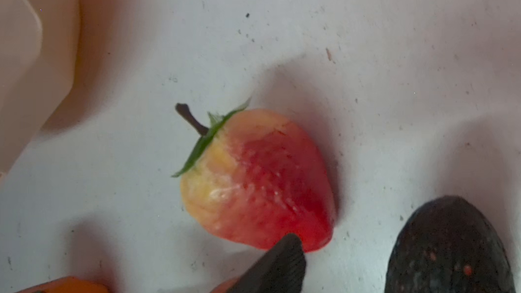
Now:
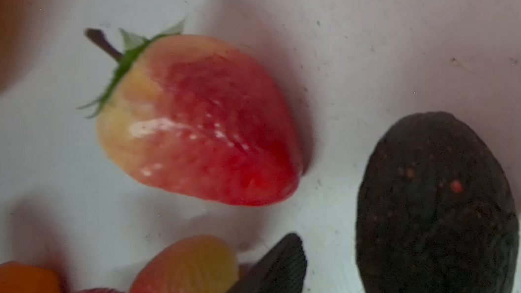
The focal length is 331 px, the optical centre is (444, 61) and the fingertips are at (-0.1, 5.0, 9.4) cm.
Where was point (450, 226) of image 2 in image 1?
out of view
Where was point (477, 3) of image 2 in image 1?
[489, 101]
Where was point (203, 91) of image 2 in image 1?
[267, 164]
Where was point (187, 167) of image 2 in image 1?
[249, 224]
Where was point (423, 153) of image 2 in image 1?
[443, 239]
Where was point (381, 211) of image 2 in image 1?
[407, 284]
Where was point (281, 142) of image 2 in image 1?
[322, 203]
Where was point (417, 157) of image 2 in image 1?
[438, 242]
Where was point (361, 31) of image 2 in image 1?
[392, 112]
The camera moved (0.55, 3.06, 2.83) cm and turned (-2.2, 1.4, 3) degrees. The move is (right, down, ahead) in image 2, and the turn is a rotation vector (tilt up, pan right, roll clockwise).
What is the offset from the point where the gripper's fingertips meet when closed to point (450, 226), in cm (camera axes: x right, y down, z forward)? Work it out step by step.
Same point in image 1: out of view, so can't triangulate
Depth by eye ≈ 8.9 cm
Right of the camera ≈ 0.2 cm
Down from the camera ≈ 4.2 cm
From the fingertips = (right, down, depth) − fingertips = (0.2, 4.2, 8.9) − (-0.1, 5.0, 9.4) = (0.3, -0.8, -0.5) cm
If I closed now, would that point be between the fingertips? maybe
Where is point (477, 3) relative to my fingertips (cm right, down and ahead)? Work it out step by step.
Same point in image 1: (489, 101)
Lens distortion: small, but non-square pixels can throw off triangulation
Depth by eye ≈ 12.5 cm
Right of the camera = (x − centre x) × depth ÷ focal length = (477 − 444) × 12.5 ÷ 331 = 1.2 cm
Down from the camera = (y − centre y) × depth ÷ focal length = (3 − 61) × 12.5 ÷ 331 = -2.2 cm
From the fingertips = (right, down, depth) − fingertips = (1.2, -2.2, 12.5) − (-0.1, 5.0, 9.4) = (1.3, -7.2, 3.1) cm
If I closed now, would that point be between the fingertips? no
